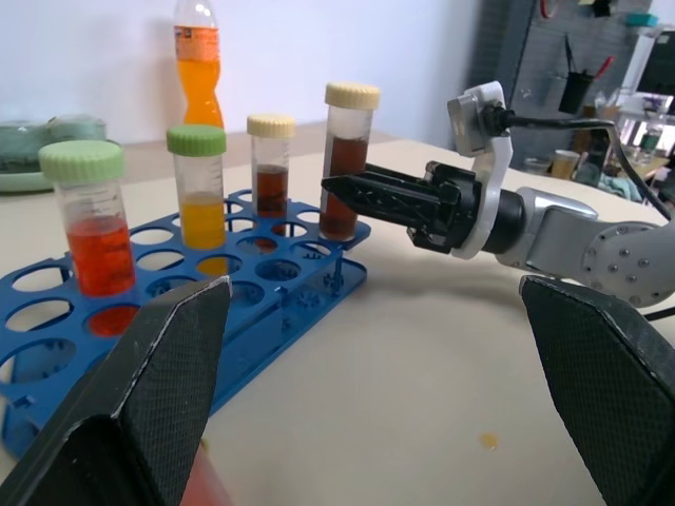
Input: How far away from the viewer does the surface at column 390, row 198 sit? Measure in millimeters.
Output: about 271 mm
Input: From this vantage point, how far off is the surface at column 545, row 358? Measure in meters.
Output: about 0.089 m
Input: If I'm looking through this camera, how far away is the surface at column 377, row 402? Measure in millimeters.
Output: about 222 mm
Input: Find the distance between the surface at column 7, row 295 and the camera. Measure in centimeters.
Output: about 21.3 cm
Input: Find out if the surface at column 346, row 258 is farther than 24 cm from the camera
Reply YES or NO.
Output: YES
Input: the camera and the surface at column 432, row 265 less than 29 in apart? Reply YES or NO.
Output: YES
